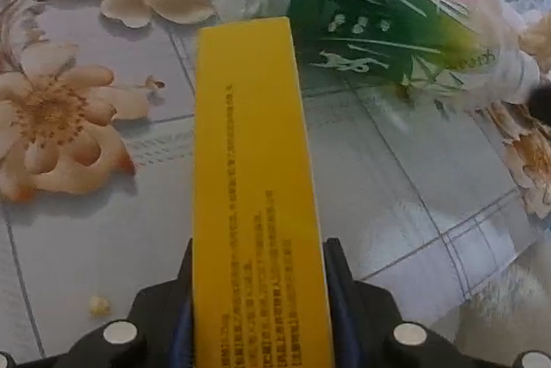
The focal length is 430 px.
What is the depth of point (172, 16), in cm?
24.3
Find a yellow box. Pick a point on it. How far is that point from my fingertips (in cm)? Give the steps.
Where the fingertips would meet: pixel (254, 262), depth ≈ 13.1 cm
Yellow box: pixel (262, 319), depth ≈ 9.1 cm
Forward = object depth - fingertip depth = 9.1 - 13.1 = -4.0 cm
Right of the fingertips ≈ 0.2 cm
Down from the fingertips ≈ 0.3 cm
Distance = sqrt(forward^2 + right^2 + down^2) = sqrt((-4.0)^2 + 0.2^2 + 0.3^2) = 4.0 cm
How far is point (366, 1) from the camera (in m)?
0.188
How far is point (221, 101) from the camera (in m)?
0.121
